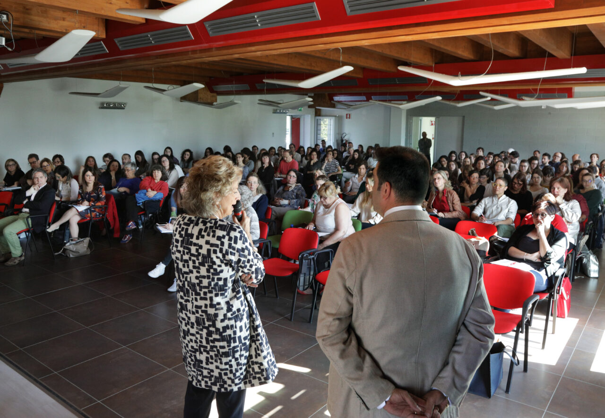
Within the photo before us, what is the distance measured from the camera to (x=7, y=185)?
29.3 feet

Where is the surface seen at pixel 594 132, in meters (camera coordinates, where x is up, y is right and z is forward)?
(2.42, 9.23, 14.47)

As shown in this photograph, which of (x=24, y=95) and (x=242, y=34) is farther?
(x=24, y=95)

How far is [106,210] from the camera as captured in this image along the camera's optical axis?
706cm

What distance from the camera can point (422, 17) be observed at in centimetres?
367

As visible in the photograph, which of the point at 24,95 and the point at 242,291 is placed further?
the point at 24,95

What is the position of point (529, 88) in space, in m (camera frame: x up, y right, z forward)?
(2.45, 4.59, 9.27)

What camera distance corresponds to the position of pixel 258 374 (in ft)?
7.12

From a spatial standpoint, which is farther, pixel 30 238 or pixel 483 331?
pixel 30 238

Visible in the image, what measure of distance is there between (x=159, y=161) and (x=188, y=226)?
334 inches

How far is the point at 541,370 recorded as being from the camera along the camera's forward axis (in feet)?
11.4

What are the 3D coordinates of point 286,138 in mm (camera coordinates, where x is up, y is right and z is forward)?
(2776, -620, 17922)

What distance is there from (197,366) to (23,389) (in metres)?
1.25

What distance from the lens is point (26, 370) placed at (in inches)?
135

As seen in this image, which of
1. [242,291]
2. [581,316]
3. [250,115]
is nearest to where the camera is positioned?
[242,291]

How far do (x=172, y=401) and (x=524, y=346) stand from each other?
2726 mm

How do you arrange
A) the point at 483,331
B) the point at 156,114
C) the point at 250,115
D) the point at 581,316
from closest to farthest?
the point at 483,331 < the point at 581,316 < the point at 156,114 < the point at 250,115

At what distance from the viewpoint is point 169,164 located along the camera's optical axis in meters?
9.75

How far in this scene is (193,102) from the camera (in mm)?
12000

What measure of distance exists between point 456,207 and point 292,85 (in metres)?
3.04

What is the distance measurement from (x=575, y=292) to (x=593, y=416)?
258cm

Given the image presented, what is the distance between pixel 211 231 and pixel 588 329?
153 inches

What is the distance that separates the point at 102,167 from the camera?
435 inches
